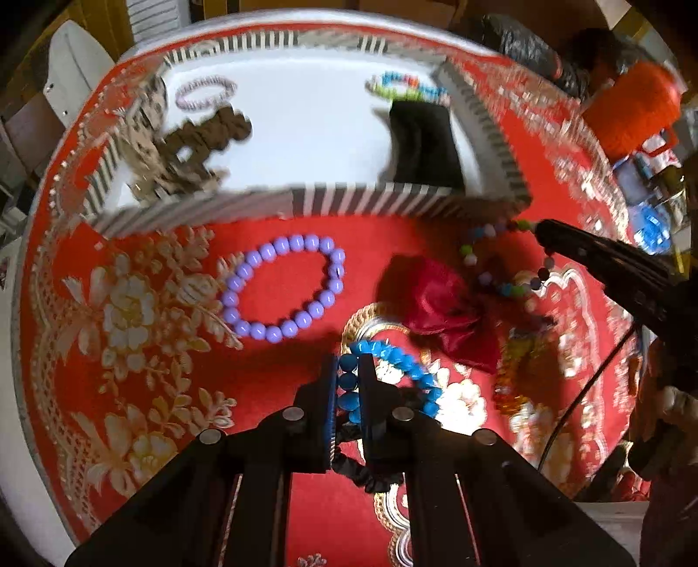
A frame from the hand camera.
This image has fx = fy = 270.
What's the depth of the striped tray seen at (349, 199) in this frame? 0.150 m
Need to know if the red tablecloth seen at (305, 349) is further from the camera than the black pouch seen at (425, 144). no
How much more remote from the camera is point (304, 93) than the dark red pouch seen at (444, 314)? 0.052 m
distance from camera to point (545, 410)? 0.170 m
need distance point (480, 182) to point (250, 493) 0.261 m
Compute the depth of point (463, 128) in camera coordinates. 0.225 m
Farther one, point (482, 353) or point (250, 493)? point (482, 353)
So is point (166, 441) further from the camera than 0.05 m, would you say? yes
